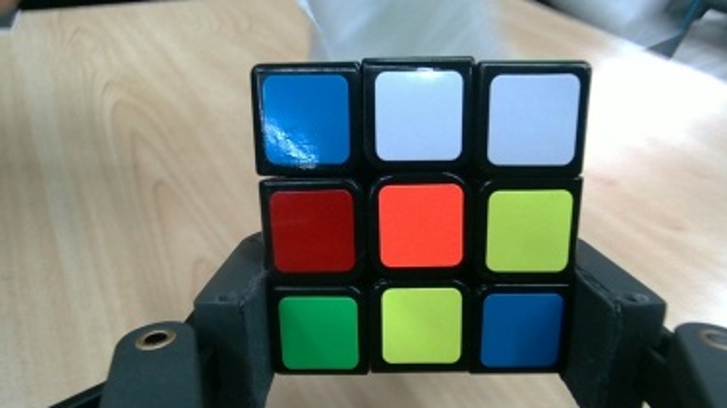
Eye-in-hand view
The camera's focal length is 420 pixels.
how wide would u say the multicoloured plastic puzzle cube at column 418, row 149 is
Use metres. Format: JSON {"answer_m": 0.058}
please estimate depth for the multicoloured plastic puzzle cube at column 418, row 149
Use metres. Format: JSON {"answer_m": 0.075}
